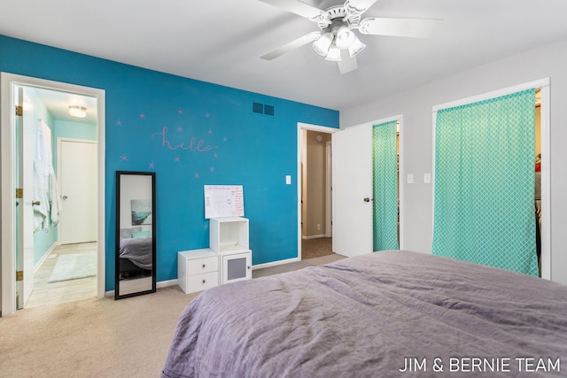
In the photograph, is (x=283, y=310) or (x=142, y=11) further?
(x=142, y=11)

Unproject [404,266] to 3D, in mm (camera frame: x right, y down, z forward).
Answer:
(723, 466, 1617)

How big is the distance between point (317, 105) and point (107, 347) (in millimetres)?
3867

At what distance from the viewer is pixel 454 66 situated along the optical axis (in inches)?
115

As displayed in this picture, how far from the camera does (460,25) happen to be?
2164 mm

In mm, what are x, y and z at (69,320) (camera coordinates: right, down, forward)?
(-1809, 1116, 2287)

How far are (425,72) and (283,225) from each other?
263 cm

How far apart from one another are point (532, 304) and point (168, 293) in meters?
2.94

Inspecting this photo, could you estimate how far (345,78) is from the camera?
3215mm

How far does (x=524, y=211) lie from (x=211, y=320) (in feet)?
9.85

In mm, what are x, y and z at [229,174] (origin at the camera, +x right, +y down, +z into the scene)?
(-697, -184, 3516)

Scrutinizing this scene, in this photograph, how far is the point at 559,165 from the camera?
2.39 m

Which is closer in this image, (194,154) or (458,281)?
(458,281)

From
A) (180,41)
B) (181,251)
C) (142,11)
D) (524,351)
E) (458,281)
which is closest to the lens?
(524,351)

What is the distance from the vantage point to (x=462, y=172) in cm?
304

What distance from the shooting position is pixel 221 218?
3377 millimetres

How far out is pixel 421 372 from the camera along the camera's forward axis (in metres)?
0.71

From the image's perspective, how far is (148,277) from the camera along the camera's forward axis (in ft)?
9.52

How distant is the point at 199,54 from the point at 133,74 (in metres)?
0.84

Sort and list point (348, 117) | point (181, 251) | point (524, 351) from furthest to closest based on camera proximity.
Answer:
point (348, 117) > point (181, 251) > point (524, 351)

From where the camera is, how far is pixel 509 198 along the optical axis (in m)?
2.68

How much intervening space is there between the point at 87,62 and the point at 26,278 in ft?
7.14

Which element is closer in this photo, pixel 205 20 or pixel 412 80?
pixel 205 20
